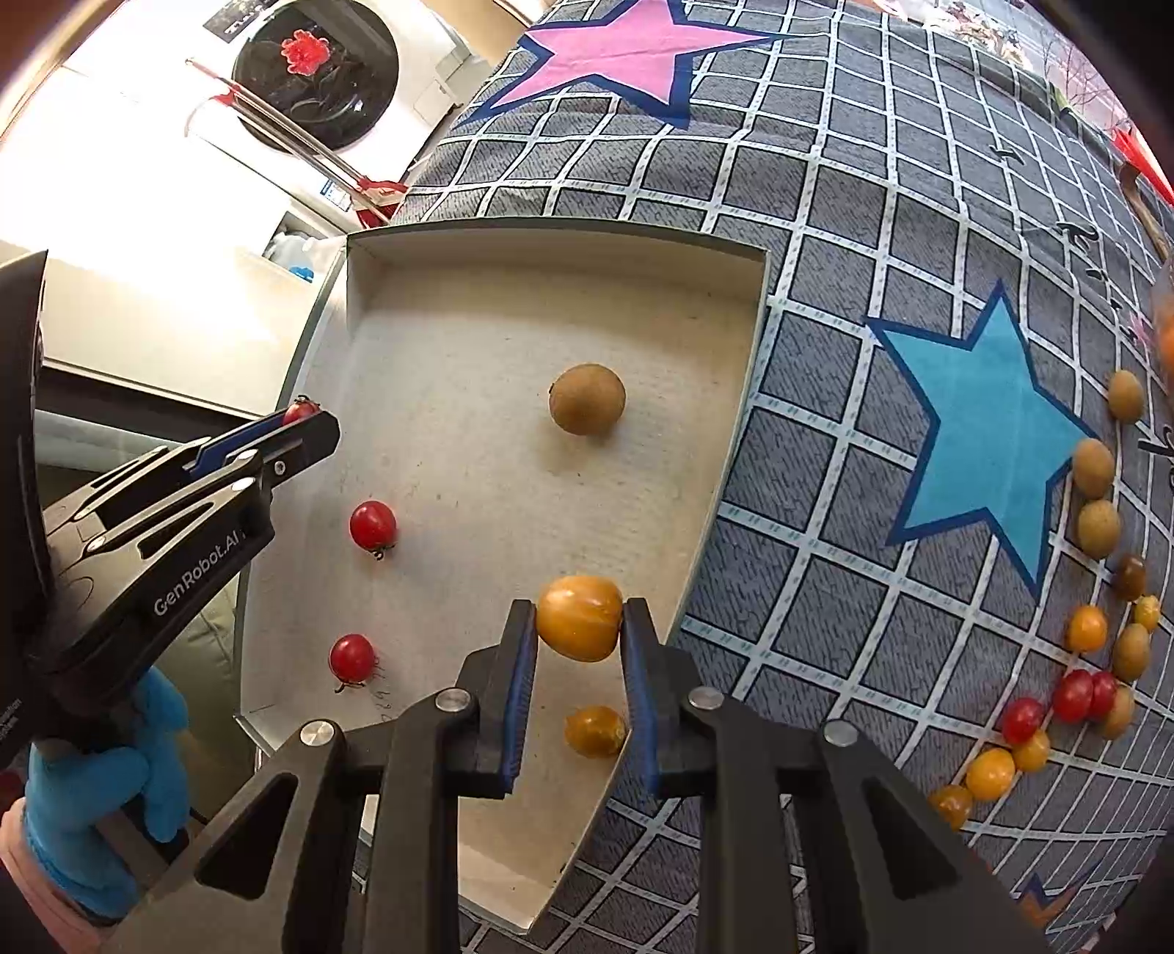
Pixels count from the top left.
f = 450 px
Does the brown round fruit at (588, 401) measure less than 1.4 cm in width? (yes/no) no
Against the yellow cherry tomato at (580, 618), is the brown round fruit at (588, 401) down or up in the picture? up
